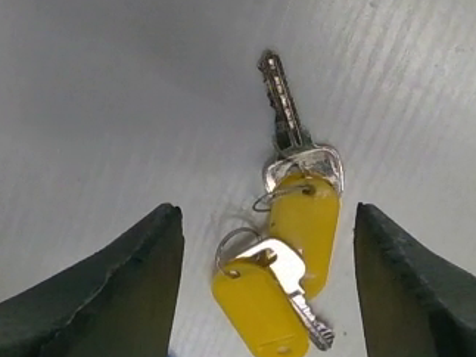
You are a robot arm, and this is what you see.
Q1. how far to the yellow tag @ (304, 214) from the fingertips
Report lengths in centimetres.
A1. 3.8 centimeters

